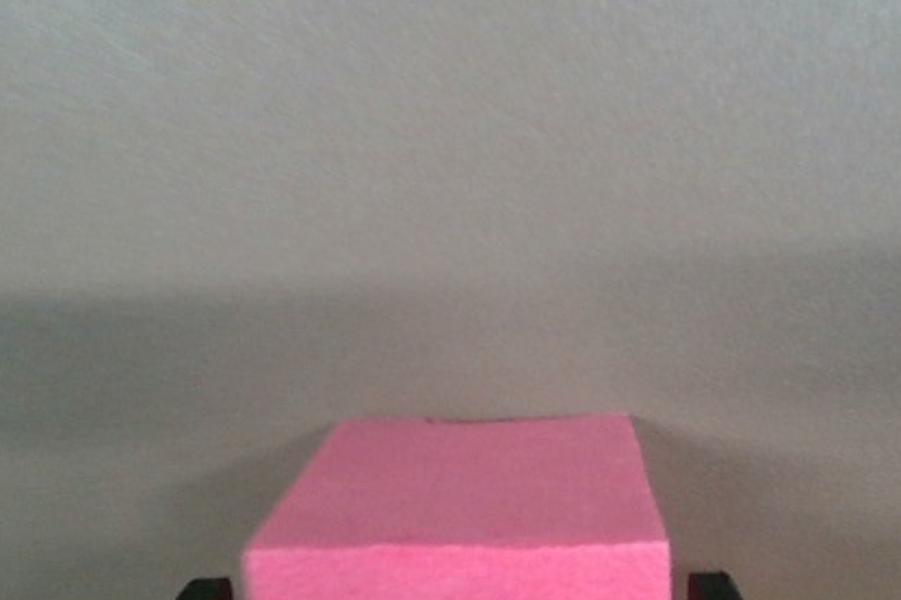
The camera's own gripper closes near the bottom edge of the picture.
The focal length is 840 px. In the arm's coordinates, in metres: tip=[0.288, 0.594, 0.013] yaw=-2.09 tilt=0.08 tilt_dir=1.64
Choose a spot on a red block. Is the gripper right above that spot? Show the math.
Red block: at (453, 598)
Spot straight below the gripper: (463, 592)
Offset right in the picture ≈ 0.004 m
Offset up in the picture ≈ 0.021 m
Picture right, in the arm's axes = (cos(yaw), sin(yaw)) = (cos(-2.09), sin(-2.09)) = (-0.496, -0.868)
Picture up, in the arm's axes = (-sin(yaw), cos(yaw)) = (0.868, -0.496)
Move = offset right · picture right + offset up · picture up = 0.004 · (-0.496, -0.868) + 0.021 · (0.868, -0.496) = (0.016, -0.014) m
Target = tip + move = (0.288, 0.594) + (0.016, -0.014) = (0.304, 0.580) m
Distance to move = √(0.016² + (-0.014)²) = 0.021 m
Lined up (within 0.02 m)? 0.021 ≥ 0.02, so no
